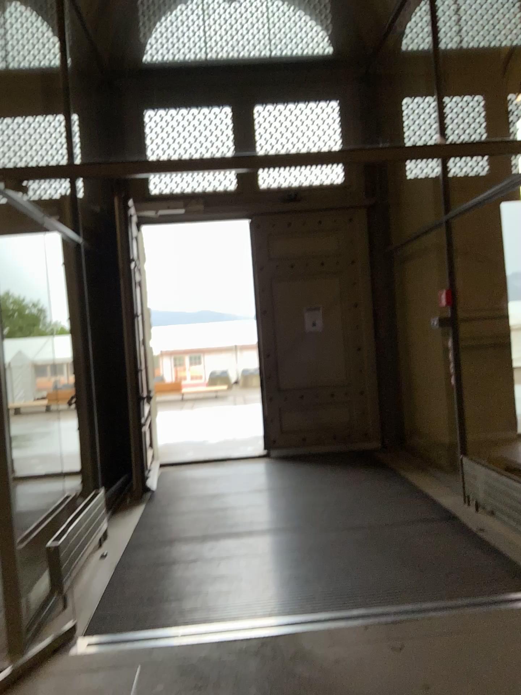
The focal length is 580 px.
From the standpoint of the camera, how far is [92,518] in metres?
4.07

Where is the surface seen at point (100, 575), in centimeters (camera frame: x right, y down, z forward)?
(-104, 148, 375)

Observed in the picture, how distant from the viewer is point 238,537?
4.23 metres

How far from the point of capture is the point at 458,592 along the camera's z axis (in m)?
3.11

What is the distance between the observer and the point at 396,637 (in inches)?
106

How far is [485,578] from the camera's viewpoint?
3270 millimetres

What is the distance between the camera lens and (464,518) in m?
4.24

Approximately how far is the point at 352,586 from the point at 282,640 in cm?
68

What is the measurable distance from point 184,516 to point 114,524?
23.4 inches

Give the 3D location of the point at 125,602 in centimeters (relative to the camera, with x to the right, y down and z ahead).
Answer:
(-78, 146, 331)

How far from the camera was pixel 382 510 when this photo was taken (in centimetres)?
462

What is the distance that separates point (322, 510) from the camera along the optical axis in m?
4.73

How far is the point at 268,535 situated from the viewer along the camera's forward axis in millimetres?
4246

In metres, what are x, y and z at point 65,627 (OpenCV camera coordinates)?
(-1.04, 1.48, 3.07)
